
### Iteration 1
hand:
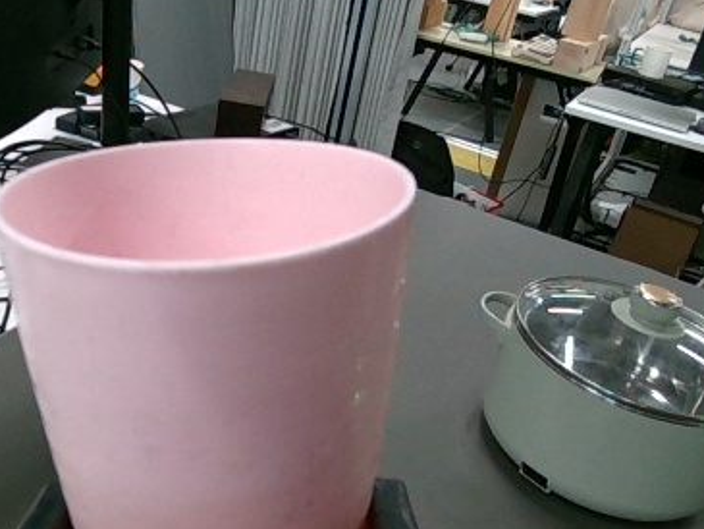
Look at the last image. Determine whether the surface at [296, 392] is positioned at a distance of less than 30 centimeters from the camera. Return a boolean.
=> true

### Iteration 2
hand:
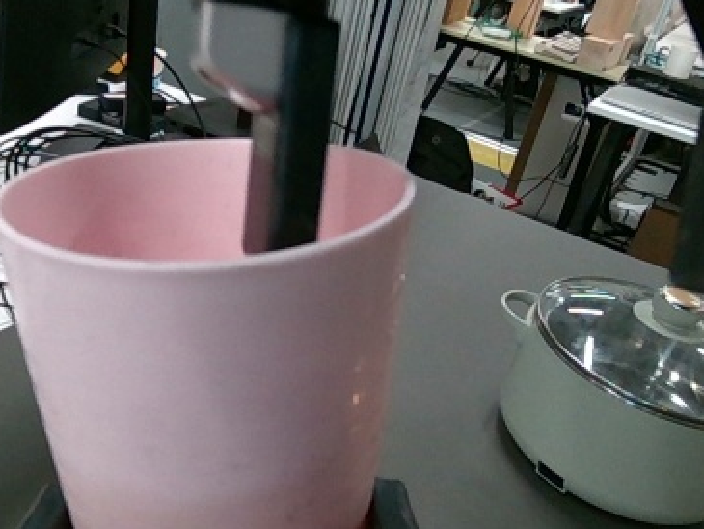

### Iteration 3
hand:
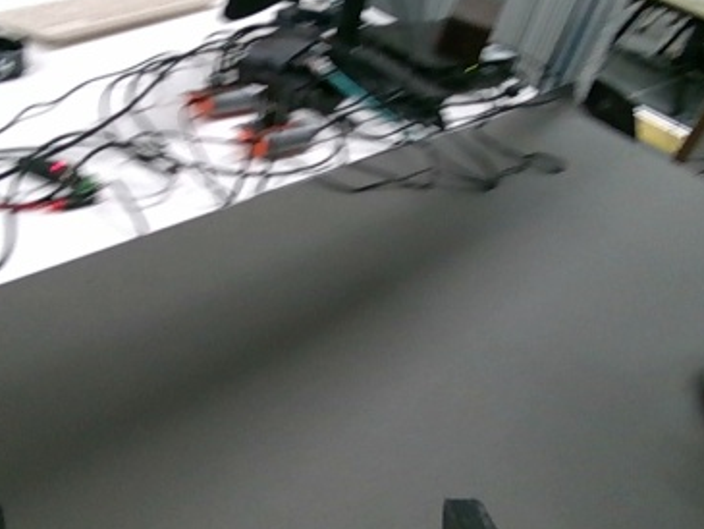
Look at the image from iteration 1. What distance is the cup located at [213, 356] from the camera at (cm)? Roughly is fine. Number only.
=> 10
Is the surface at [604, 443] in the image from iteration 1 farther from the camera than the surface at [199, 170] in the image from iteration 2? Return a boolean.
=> true
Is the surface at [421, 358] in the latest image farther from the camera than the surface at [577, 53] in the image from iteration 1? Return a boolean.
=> false
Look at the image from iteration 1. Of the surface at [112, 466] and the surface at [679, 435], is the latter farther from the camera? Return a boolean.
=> true
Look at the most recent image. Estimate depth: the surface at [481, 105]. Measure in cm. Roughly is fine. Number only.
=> 128
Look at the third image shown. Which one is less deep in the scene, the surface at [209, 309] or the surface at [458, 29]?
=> surface at [209, 309]
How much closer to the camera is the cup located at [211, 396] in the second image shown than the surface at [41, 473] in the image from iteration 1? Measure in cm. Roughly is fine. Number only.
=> 53
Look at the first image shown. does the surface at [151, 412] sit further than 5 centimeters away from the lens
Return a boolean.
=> true
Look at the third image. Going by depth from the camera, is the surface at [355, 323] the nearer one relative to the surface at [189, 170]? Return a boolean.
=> true
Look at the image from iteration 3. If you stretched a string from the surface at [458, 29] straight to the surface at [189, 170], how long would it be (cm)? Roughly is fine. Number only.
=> 62
